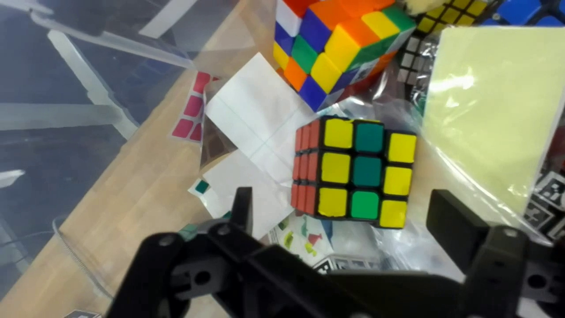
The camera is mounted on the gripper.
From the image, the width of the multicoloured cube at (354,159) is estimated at 2.8 in.
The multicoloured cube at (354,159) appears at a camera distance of 6.8 in.
